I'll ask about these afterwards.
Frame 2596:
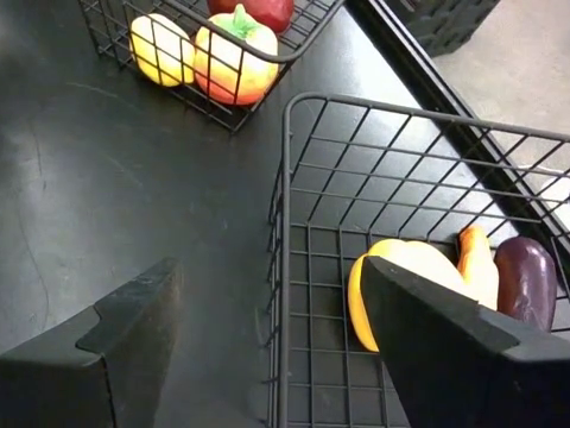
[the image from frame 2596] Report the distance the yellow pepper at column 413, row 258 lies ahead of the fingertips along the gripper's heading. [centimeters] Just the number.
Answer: 14.7
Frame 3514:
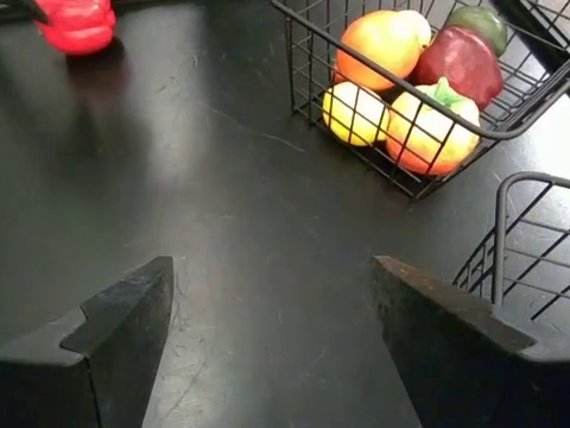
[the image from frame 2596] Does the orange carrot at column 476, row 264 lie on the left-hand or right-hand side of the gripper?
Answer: right
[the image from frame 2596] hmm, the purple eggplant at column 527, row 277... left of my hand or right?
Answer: right
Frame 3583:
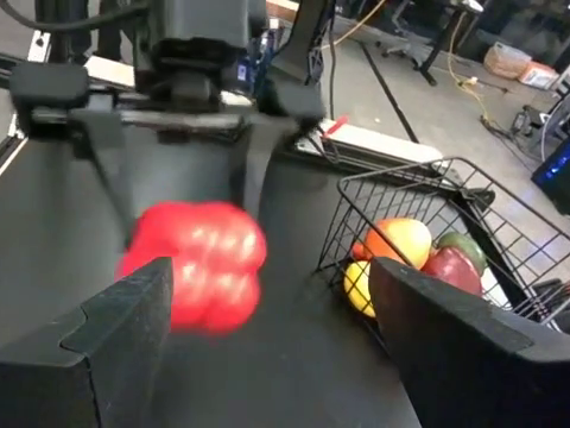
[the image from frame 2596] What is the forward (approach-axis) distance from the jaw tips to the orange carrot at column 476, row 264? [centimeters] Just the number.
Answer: 18.0
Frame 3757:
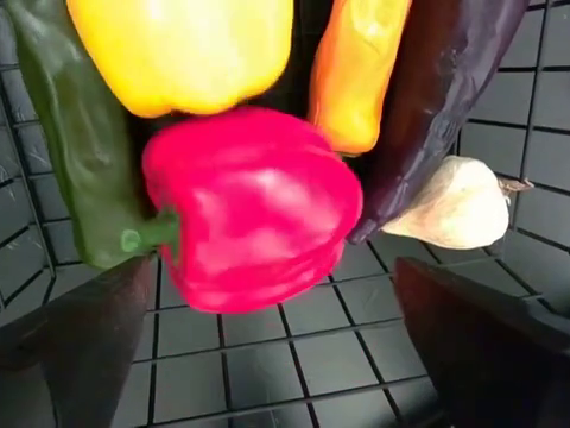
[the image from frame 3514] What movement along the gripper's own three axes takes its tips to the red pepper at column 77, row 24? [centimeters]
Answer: 19.6 to the left / 10.0 up / 37.6 forward
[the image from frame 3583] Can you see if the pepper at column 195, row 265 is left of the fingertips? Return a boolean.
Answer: true
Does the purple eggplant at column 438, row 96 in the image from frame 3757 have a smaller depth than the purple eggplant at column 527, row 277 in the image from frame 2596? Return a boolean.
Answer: true
